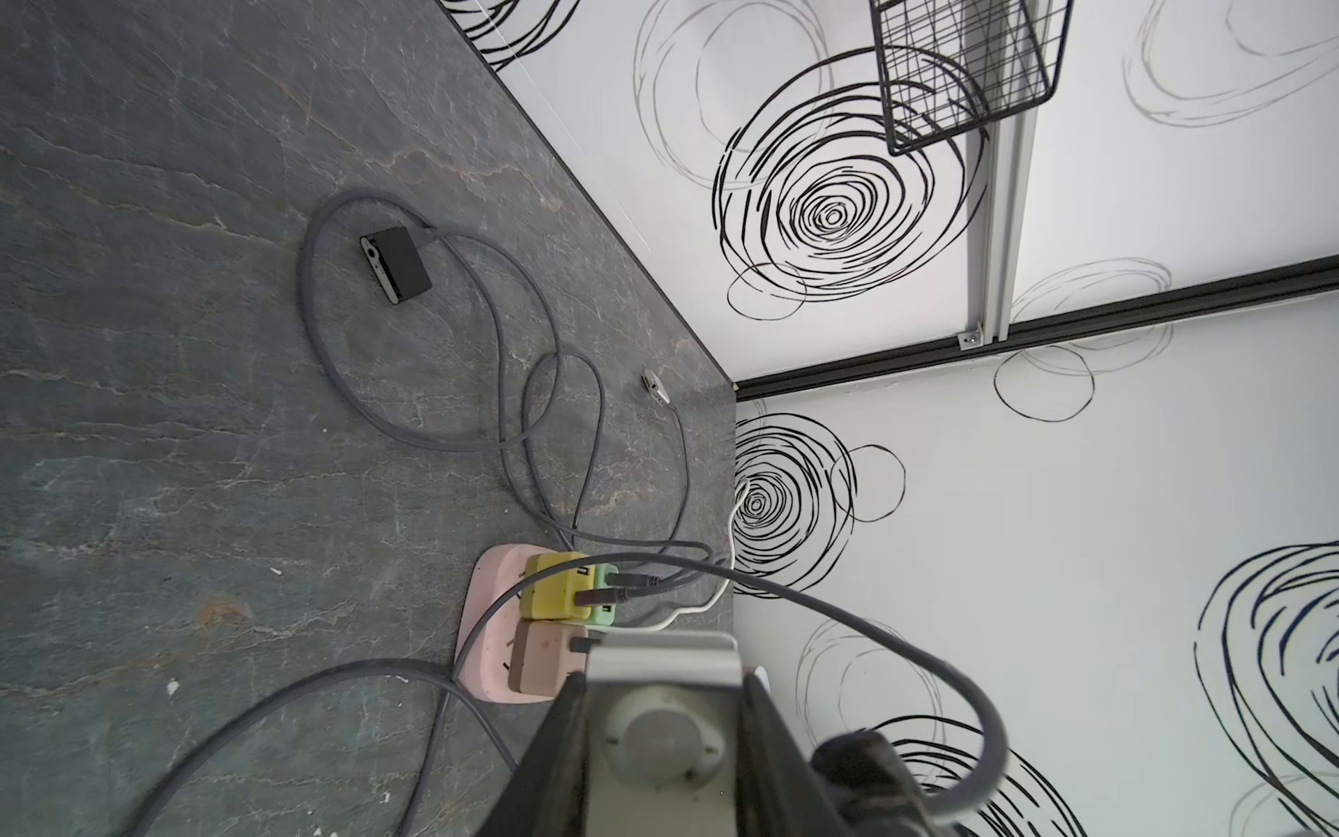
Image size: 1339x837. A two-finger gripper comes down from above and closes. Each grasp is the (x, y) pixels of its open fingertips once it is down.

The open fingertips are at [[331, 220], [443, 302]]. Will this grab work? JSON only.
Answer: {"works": true}

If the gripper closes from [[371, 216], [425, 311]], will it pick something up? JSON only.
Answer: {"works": true}

